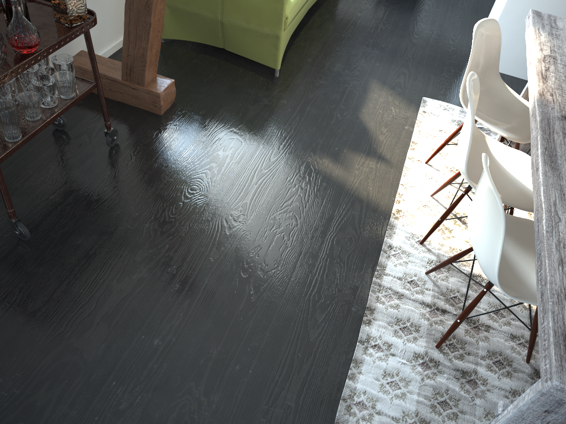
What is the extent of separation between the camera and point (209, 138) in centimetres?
280

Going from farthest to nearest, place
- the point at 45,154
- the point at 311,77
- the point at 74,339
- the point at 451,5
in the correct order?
the point at 451,5
the point at 311,77
the point at 45,154
the point at 74,339

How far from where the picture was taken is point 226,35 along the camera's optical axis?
3324 mm

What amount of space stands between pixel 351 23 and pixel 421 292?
2.74m

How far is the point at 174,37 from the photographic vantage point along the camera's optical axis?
346 centimetres

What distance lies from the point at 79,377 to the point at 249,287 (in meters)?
0.74

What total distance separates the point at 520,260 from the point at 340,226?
0.85 m

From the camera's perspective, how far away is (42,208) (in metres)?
2.27

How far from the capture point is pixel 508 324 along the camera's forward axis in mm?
2176

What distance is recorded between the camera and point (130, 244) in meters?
2.19

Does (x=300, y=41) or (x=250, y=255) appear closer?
(x=250, y=255)

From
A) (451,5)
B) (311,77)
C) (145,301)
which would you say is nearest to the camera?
(145,301)

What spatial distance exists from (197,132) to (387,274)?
1344 millimetres

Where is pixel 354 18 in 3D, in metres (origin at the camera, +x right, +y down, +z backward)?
(0.61, -1.67, -4.22)

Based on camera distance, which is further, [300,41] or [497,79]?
[300,41]

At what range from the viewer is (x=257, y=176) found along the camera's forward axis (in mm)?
2631

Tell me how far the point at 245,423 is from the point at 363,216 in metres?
1.21

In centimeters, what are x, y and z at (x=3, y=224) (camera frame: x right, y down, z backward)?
(-124, 6, -217)

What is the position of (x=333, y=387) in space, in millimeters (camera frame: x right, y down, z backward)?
(190, 665, -1858)

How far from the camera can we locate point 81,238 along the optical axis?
218cm

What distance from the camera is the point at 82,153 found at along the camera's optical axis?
2.56 m

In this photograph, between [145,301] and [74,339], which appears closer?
[74,339]

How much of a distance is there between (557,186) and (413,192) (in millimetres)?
1101
